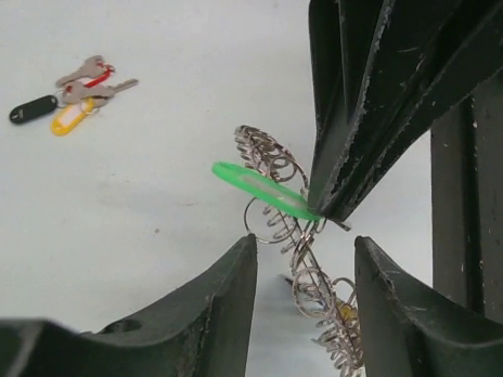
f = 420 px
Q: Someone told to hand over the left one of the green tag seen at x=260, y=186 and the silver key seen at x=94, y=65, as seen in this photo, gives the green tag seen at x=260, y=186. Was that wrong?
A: yes
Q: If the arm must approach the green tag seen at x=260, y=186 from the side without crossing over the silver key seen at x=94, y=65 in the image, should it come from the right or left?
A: right
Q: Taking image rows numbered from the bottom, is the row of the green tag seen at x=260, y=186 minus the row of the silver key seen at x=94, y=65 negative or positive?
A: negative
